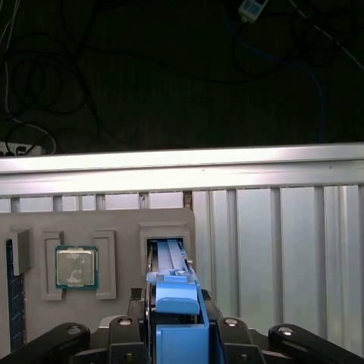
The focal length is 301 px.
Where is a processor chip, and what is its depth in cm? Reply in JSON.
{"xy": [76, 266], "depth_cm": 25.6}
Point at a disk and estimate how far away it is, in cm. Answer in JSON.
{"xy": [171, 292], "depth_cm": 12.3}
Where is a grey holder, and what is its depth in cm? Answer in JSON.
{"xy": [114, 227], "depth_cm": 26.7}
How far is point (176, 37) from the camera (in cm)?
109.7
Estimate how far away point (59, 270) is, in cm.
25.7
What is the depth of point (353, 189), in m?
0.272
